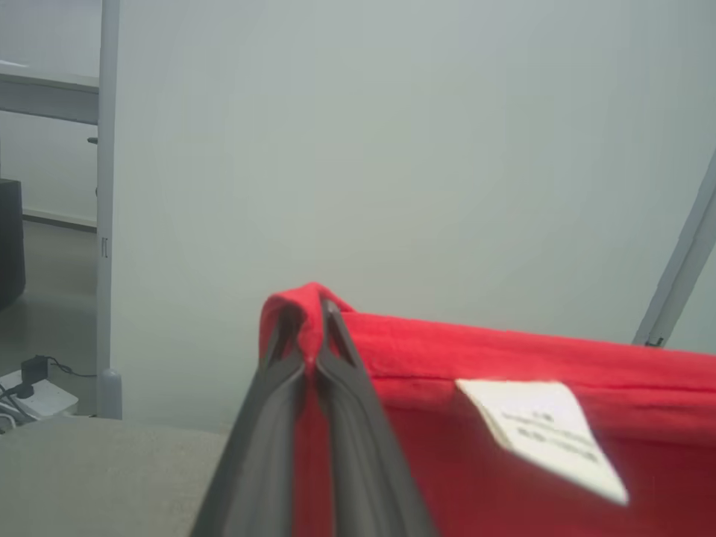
Operator: Is pixel (x=705, y=192) further back in the scene than pixel (x=379, y=87)? (yes/no)
Robot: yes
Operator: the depth at pixel (x=155, y=121)?
Robot: approx. 503 millimeters
Operator: From this vantage point, how far off is pixel (x=442, y=145)?
Robot: approx. 565 millimeters
Operator: In terms of distance to the camera, which is greater: pixel (x=182, y=90) or pixel (x=658, y=301)?
Robot: pixel (x=658, y=301)
Operator: quick q: pixel (x=83, y=85) under 1000 millimeters from the cam? (yes/no)
Robot: yes
Operator: Taking depth into account, what's the distance between pixel (x=379, y=87) and pixel (x=658, y=301)?
Robot: approx. 610 millimeters
